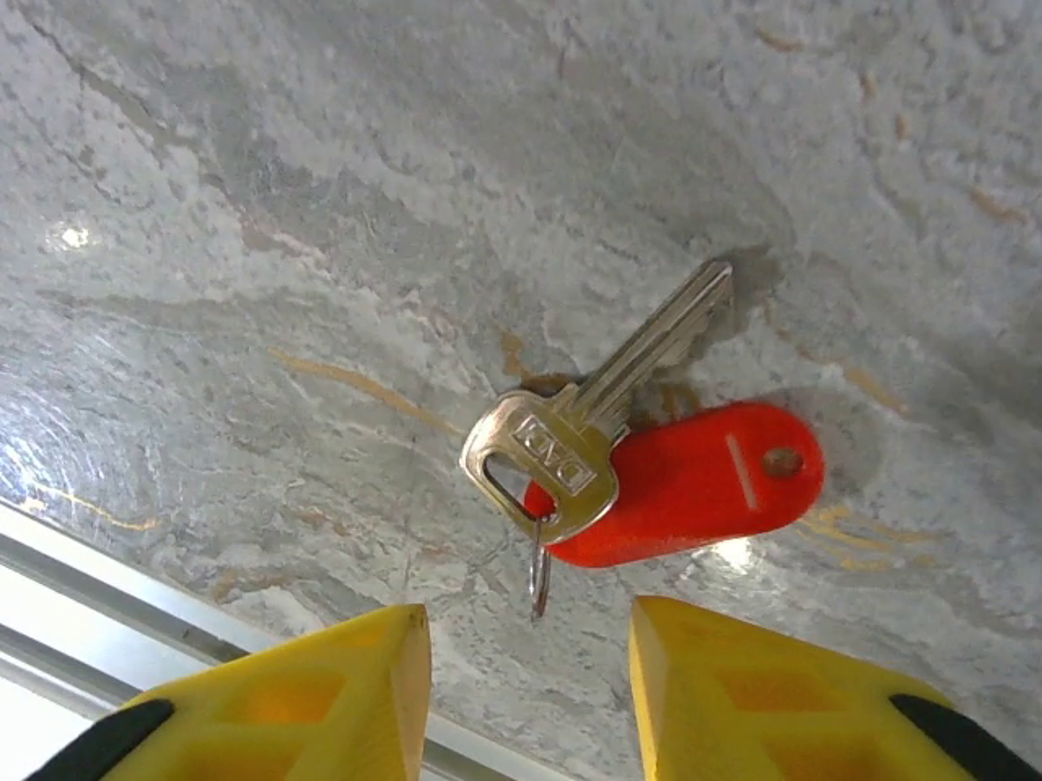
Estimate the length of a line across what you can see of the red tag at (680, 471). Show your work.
Physical span ~ 2.0 cm
Opposite edges: (670, 425), (697, 546)
Span in pixels = sqrt((697 - 670)**2 + (546 - 425)**2) = 124 px
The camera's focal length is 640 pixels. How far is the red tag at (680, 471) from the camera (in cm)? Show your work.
Distance from the camera = focal length * physical span / span in pixels = 640 * 2.0 / 124 = 10.3 cm
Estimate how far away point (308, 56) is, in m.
0.09
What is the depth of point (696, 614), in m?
0.09
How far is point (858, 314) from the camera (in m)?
0.09
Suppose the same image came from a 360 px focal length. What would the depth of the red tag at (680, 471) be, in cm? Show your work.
Distance from the camera = focal length * physical span / span in pixels = 360 * 2.0 / 124 = 5.8 cm
